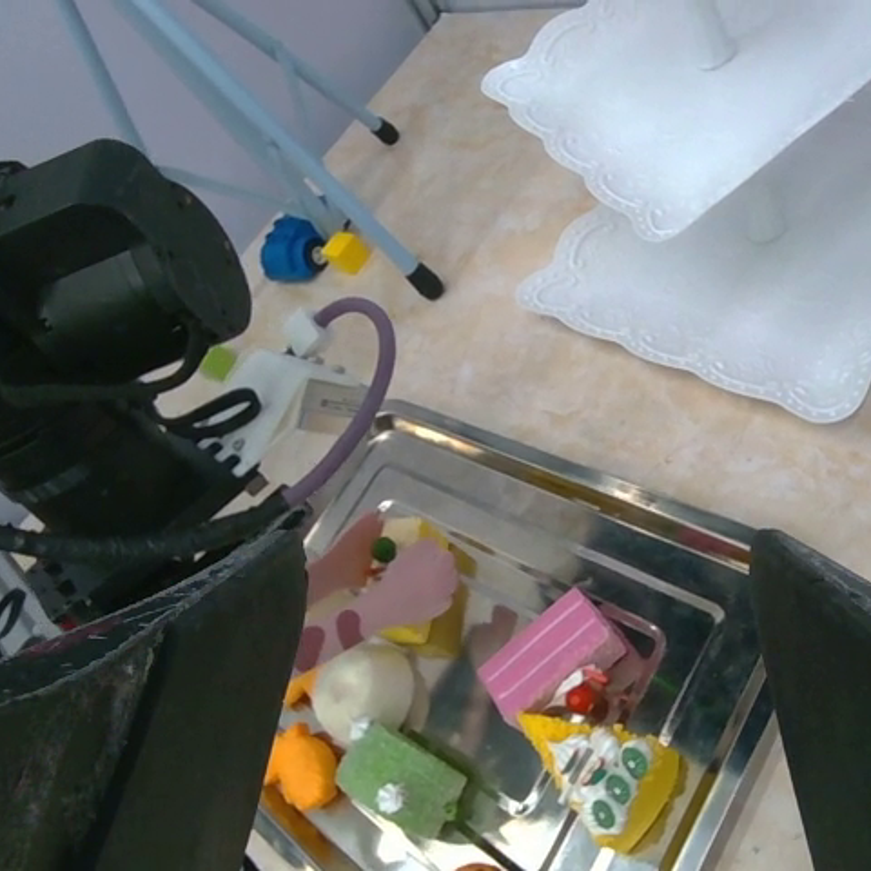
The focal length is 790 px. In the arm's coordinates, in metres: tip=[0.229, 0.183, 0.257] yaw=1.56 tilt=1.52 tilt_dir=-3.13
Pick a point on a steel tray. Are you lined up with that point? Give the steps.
Steel tray: at (556, 527)
Going straight down, the gripper lands at: (781, 811)
Gap right in the picture ≈ -0.099 m
Gap up in the picture ≈ 0.159 m
Picture right, in the arm's axes = (cos(yaw), sin(yaw)) = (cos(1.56), sin(1.56)) = (0.011, 1.000)
Picture up, in the arm's axes = (-sin(yaw), cos(yaw)) = (-1.000, 0.011)
Move = gap right × picture right + gap up × picture up = -0.099 × (0.011, 1.000) + 0.159 × (-1.000, 0.011) = (-0.160, -0.097) m
New position = tip + move = (0.229, 0.183) + (-0.160, -0.097) = (0.069, 0.086) m
Distance to move = √((-0.160)² + (-0.097)²) = 0.187 m
Lined up (within 0.02 m)? 0.187 ≥ 0.02, so no
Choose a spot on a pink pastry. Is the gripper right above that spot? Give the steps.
Pink pastry: at (572, 639)
Going straight down, the gripper lands at: (781, 811)
Gap right in the picture ≈ -0.080 m
Gap up in the picture ≈ 0.079 m
Picture right, in the arm's axes = (cos(yaw), sin(yaw)) = (cos(1.56), sin(1.56)) = (0.011, 1.000)
Picture up, in the arm's axes = (-sin(yaw), cos(yaw)) = (-1.000, 0.011)
Move = gap right × picture right + gap up × picture up = -0.080 × (0.011, 1.000) + 0.079 × (-1.000, 0.011) = (-0.080, -0.079) m
New position = tip + move = (0.229, 0.183) + (-0.080, -0.079) = (0.149, 0.104) m
Distance to move = √((-0.080)² + (-0.079)²) = 0.112 m
Lined up (within 0.02 m)? 0.112 ≥ 0.02, so no
